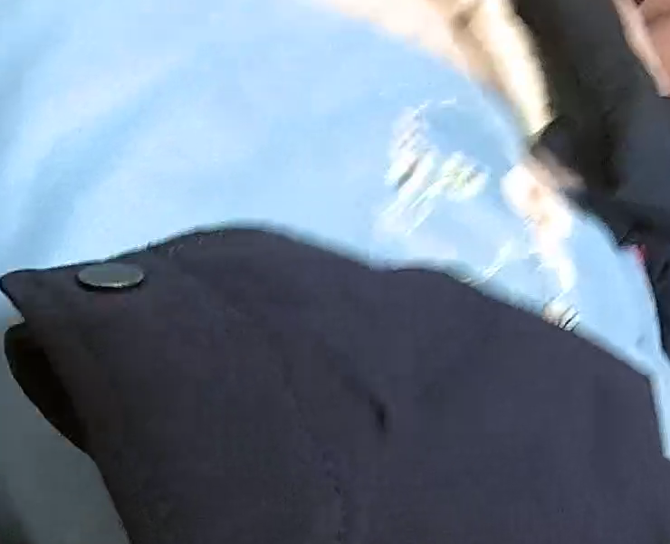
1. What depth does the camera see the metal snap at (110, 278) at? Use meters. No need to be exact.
0.10 meters
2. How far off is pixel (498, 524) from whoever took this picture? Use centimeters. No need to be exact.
18 centimeters
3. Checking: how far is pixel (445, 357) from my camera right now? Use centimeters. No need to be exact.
18 centimeters
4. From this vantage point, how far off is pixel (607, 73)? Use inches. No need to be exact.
15 inches
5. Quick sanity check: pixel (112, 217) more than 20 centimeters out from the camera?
no
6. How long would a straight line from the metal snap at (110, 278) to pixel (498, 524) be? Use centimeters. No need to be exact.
15 centimeters
